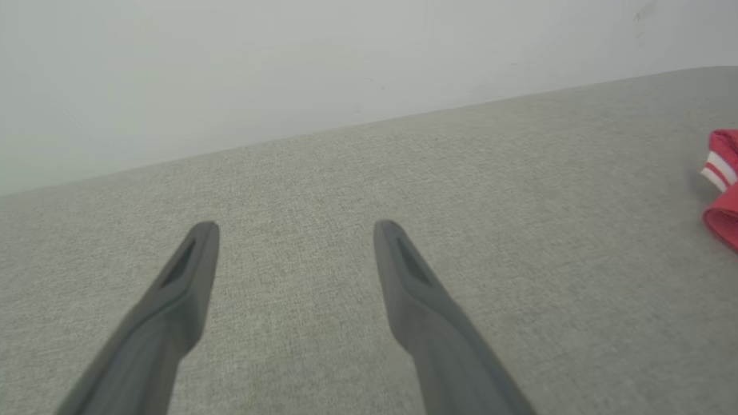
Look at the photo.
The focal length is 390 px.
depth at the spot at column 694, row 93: 407 mm
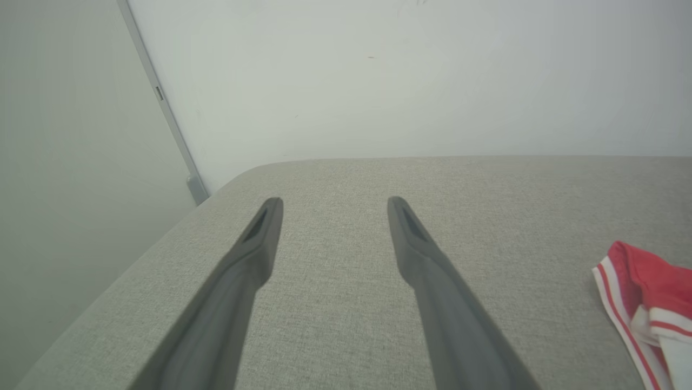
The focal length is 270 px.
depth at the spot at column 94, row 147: 595 mm
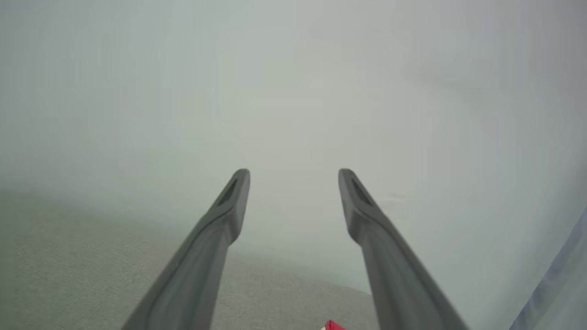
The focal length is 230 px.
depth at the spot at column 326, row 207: 594 mm
